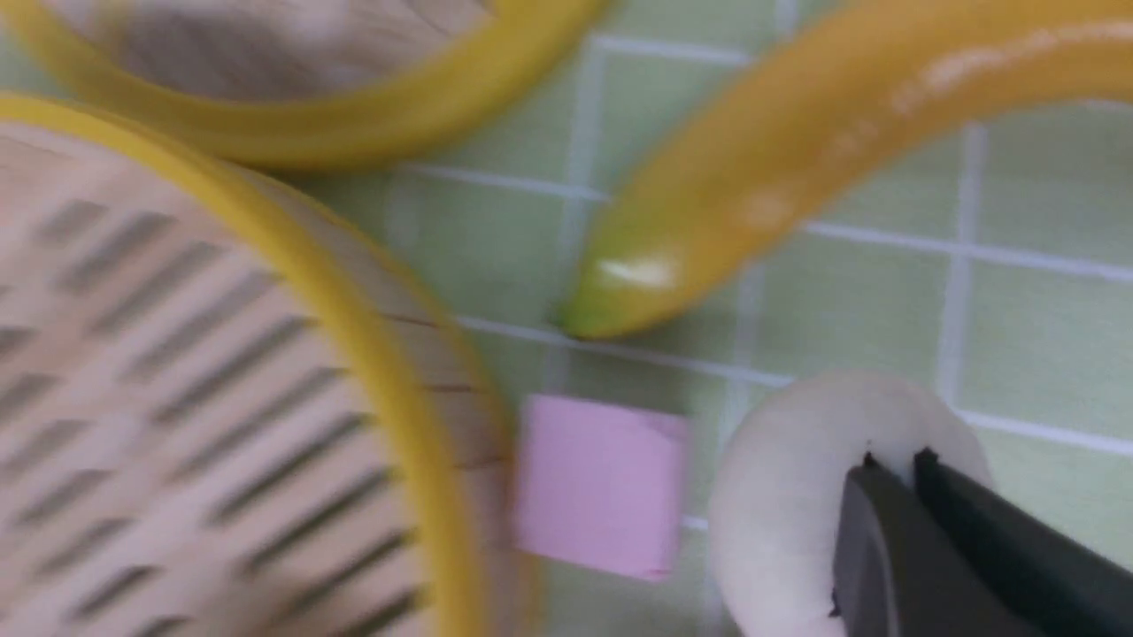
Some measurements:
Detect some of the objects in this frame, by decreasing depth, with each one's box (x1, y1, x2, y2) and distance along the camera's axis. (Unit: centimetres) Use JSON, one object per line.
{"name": "round woven basket", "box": [0, 0, 609, 170], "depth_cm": 20.9}
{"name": "round woven basket", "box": [0, 96, 531, 637], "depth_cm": 20.1}
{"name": "pink block", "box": [515, 395, 687, 581], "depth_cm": 17.4}
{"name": "yellow banana", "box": [560, 0, 1133, 339], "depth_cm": 16.9}

